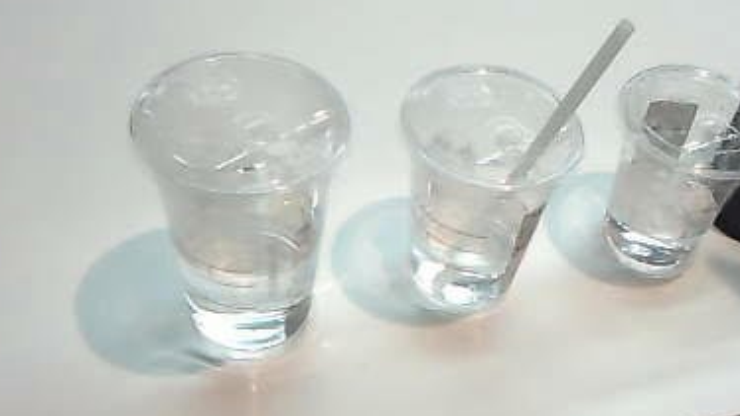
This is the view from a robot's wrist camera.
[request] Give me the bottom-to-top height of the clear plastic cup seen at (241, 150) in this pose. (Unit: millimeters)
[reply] roughly 150mm
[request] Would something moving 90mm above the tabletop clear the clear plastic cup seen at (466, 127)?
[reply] no
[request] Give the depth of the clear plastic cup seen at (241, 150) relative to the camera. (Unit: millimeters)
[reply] roughly 394mm
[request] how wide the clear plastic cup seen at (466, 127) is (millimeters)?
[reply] roughly 75mm
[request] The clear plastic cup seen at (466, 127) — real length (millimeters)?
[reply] roughly 134mm
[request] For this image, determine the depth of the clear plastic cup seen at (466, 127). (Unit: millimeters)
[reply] roughly 457mm
